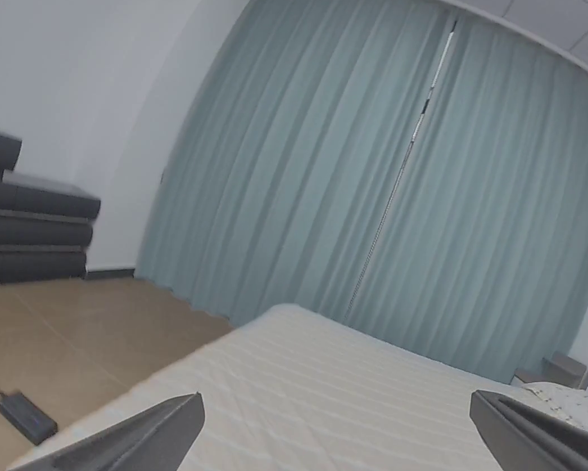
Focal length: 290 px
Now determine: the surface at column 434, row 319 or the surface at column 263, row 7, which is farther from the camera?
A: the surface at column 434, row 319 B: the surface at column 263, row 7
B

Now determine: the surface at column 271, row 330 or the surface at column 555, row 230, which is farther from the camera?
A: the surface at column 271, row 330 B: the surface at column 555, row 230
B

Now determine: the surface at column 461, row 81 or the surface at column 212, row 37, which is farther from the camera?
A: the surface at column 461, row 81 B: the surface at column 212, row 37
B

From the viewpoint of this shot, is the surface at column 291, row 299 under 300 centimetres away?
A: No B: Yes
B

how far is the surface at column 291, row 299 from the surface at column 263, row 7 in real life
A: 150 centimetres B: 232 centimetres C: 359 centimetres D: 97 centimetres
B

